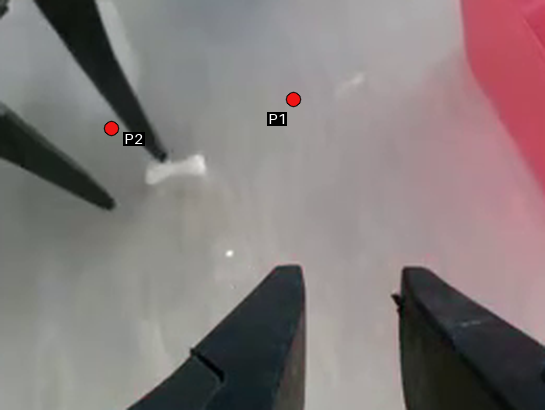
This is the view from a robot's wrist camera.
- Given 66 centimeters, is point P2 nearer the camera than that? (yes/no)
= yes
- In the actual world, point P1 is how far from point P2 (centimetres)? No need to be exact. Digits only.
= 8
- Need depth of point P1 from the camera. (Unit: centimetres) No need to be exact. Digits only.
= 28
